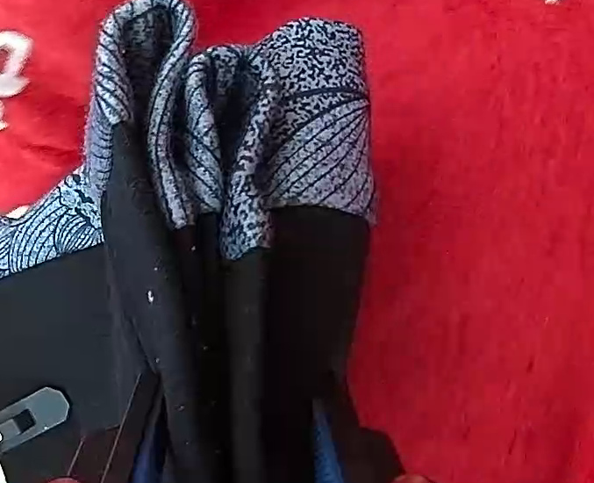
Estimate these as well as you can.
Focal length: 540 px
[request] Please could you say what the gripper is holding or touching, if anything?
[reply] The gripper is holding gathered black fabric that has a patterned band along its top.
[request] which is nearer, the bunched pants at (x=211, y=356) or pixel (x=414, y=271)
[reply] The bunched pants at (x=211, y=356)
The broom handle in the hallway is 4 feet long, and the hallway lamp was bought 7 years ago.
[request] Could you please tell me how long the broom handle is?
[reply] 4 feet
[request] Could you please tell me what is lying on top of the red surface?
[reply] A bunched black garment with a blue-grey patterned band is on the red surface.
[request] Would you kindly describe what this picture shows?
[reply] A close-up view shows dark fabric with a blue-grey patterned band, gathered into folds between gripper fingers above a bright red cloth with some white markings at the left.
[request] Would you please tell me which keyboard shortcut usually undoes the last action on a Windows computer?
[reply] Ctrl+Z
